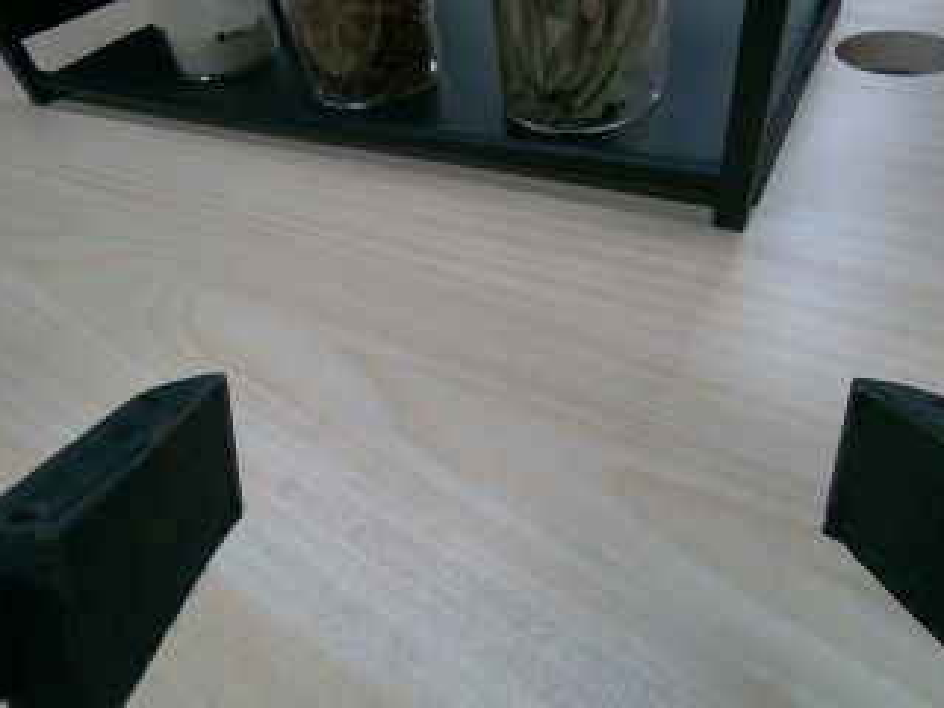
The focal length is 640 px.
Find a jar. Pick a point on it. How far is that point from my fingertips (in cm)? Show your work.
Where the fingertips would meet: pixel (521, 403), depth ~ 11.2 cm
Jar: pixel (582, 48), depth ~ 22.5 cm
Ahead = object depth - fingertip depth = 22.5 - 11.2 = 11.3 cm
Right of the fingertips ~ 3.1 cm
Down from the fingertips ~ -11.7 cm
Straight-line distance = sqrt(ahead**2 + right**2 + down**2) = sqrt(11.3**2 + 3.1**2 + (-11.7)**2) = 16.6 cm
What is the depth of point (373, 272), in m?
0.22
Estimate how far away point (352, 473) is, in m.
0.16
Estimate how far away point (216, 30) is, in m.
0.32
